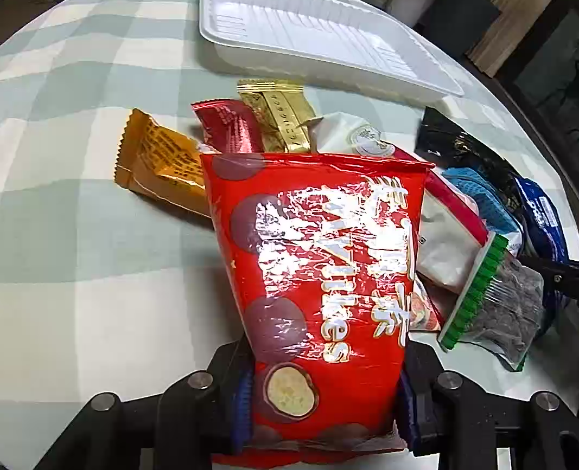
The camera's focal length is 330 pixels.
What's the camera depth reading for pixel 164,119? 22.2 centimeters.
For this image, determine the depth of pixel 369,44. 41.4 centimeters.
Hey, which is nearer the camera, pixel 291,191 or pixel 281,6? Pixel 291,191.
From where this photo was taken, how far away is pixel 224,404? 7.4 centimeters.
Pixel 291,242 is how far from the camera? 9.1 centimeters.
